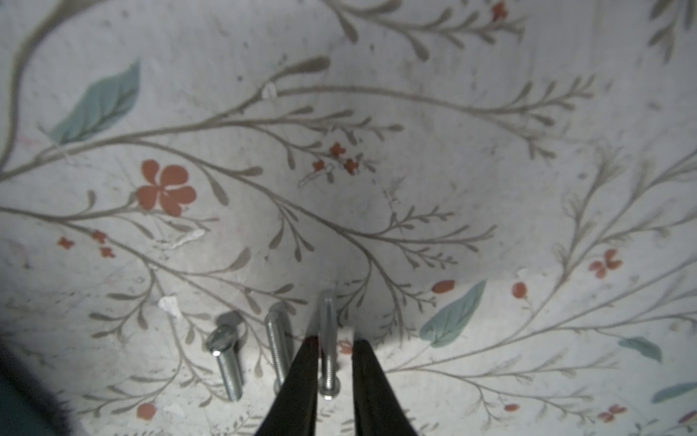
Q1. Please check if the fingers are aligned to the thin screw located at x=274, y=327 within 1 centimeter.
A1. nope

